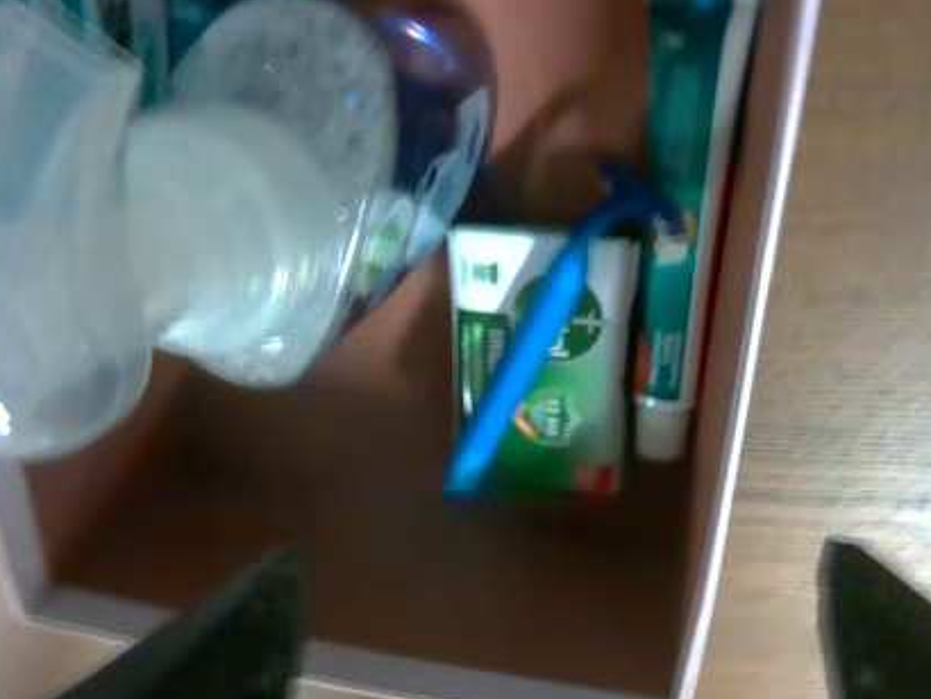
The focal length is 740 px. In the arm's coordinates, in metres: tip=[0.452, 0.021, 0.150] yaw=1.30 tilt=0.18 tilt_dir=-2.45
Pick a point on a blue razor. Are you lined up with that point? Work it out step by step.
Blue razor: pixel (555, 300)
Going straight down, the gripper lands at: (611, 293)
Offset right in the image ≈ -0.016 m
Offset up in the image ≈ -0.001 m
Image right, in the arm's axes = (cos(yaw), sin(yaw)) = (cos(1.30), sin(1.30)) = (0.267, 0.964)
Image up, in the arm's axes = (-sin(yaw), cos(yaw)) = (-0.964, 0.267)
Move = offset right × image right + offset up × image up = -0.016 × (0.267, 0.964) + (-0.001) × (-0.964, 0.267) = (-0.003, -0.016) m
New position = tip + move = (0.452, 0.021) + (-0.003, -0.016) = (0.449, 0.005) m
Distance to move = √((-0.003)² + (-0.016)²) = 0.016 m
Lined up (within 0.02 m)? 0.016 < 0.02, so yes
